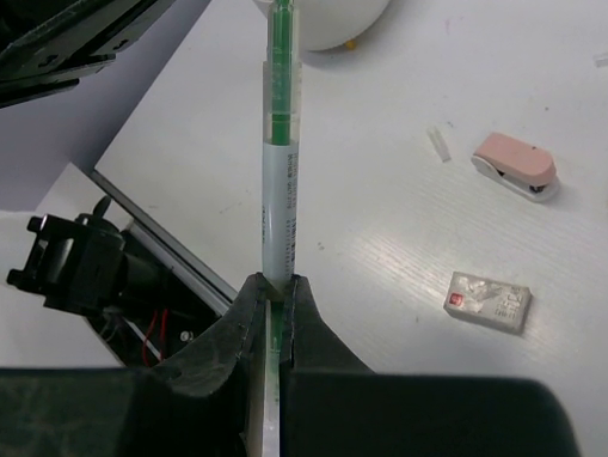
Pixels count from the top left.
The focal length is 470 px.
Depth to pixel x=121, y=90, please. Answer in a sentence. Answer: Pixel x=121, y=90 has a depth from the camera of 68.3 centimeters.
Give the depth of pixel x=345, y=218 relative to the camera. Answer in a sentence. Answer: The distance between the lens and pixel x=345, y=218 is 43.6 centimeters.
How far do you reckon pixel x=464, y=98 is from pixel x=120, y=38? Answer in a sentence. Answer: The estimated distance from pixel x=120, y=38 to pixel x=464, y=98 is 35.8 centimeters.
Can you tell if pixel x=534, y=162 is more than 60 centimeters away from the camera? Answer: No.
